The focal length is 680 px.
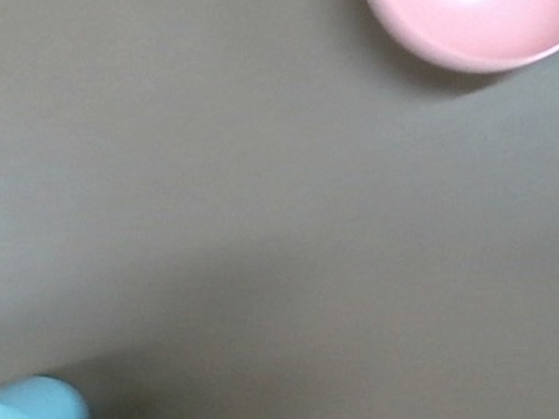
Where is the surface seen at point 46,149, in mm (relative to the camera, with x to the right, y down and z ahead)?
(-151, -39, 436)

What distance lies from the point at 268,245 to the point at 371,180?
0.251ft

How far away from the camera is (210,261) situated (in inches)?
17.10

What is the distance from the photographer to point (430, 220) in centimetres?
42.2

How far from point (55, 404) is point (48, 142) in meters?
0.167

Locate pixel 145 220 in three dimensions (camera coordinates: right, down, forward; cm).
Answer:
(-8.6, 0.8, 43.5)

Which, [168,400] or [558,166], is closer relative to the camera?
[558,166]

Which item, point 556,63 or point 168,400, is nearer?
point 556,63

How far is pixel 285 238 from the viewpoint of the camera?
0.430 meters

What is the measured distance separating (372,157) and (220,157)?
95 millimetres

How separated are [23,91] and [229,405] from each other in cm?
24.5

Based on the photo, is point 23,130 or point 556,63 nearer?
point 556,63

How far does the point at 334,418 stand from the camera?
17.17 inches

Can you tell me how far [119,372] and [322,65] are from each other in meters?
0.238

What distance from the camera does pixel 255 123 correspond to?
1.396 ft

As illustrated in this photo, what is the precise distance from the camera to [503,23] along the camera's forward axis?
393 mm

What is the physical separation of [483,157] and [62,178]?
0.874 ft

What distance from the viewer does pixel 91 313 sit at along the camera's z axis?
17.39 inches

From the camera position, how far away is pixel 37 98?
43.4cm

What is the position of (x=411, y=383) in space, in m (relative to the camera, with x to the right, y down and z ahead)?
(0.084, 0.111, 0.431)

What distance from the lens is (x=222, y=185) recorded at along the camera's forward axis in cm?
43.0
